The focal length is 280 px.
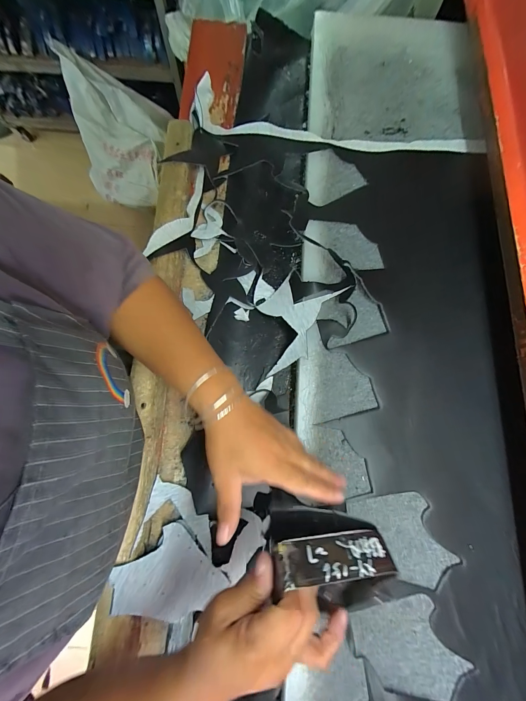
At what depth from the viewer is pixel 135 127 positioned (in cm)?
120.8

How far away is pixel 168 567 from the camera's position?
1.156 ft

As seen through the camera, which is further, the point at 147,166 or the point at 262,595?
the point at 147,166

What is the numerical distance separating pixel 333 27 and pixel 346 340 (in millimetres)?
602

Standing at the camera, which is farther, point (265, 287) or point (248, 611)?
point (265, 287)

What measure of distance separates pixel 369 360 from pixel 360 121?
0.444 meters

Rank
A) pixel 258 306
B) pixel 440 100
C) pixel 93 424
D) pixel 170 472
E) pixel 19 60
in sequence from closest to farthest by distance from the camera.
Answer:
pixel 93 424, pixel 170 472, pixel 258 306, pixel 440 100, pixel 19 60

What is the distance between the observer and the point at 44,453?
0.173 m

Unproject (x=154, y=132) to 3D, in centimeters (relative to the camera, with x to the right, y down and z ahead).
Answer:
(-47.4, -94.8, 122.6)

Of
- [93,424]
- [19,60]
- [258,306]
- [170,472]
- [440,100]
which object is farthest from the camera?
[19,60]

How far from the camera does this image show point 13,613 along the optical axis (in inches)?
6.55

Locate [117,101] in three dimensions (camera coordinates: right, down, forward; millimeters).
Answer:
(-597, -1020, 1155)

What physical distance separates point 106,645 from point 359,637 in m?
0.293

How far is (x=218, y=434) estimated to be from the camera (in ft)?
0.888

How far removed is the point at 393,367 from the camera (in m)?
0.413

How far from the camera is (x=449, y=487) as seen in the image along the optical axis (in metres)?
0.376

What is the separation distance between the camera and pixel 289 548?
233 millimetres

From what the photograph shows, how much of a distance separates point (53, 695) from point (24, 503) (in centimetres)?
26.1

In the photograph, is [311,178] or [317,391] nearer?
[317,391]

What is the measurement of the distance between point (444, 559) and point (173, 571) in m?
0.342

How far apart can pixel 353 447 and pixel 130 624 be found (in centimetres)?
34.6

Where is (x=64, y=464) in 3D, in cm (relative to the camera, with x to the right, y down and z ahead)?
(-13.1, 7.6, 18.6)

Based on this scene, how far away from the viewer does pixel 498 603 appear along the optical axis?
349mm
